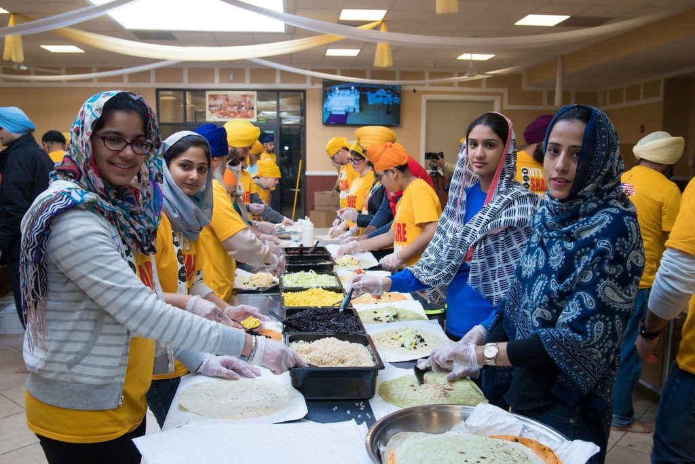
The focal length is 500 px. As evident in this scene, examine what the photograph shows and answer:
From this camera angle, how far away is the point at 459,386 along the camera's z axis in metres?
1.43

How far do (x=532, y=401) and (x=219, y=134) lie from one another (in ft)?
5.93

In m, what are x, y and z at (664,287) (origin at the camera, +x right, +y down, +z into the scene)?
(0.96, 0.17, 1.51)

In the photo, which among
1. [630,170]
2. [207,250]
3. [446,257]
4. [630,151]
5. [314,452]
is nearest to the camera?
[314,452]

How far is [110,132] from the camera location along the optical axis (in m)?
1.16

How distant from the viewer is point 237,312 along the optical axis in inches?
66.1

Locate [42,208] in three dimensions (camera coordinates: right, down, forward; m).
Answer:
(-0.63, -0.05, 1.04)

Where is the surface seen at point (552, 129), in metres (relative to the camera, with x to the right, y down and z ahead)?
(0.51, -0.26, 1.25)

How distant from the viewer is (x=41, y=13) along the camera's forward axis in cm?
586

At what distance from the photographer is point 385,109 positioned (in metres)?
9.02

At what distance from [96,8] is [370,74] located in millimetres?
6290

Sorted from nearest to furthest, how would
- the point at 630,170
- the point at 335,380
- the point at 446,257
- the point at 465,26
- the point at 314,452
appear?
the point at 314,452
the point at 335,380
the point at 446,257
the point at 630,170
the point at 465,26

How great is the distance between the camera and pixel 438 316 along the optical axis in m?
2.25

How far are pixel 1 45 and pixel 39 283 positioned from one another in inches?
314

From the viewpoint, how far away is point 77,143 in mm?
1137

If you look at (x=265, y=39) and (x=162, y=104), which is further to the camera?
(x=162, y=104)

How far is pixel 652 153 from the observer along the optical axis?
2.85 m

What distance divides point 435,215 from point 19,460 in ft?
7.66

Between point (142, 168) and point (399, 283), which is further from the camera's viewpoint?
point (399, 283)

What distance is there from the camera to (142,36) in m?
6.87

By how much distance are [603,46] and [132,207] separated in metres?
7.46

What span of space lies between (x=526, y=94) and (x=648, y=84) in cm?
198

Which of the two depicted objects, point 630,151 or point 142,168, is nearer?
point 142,168
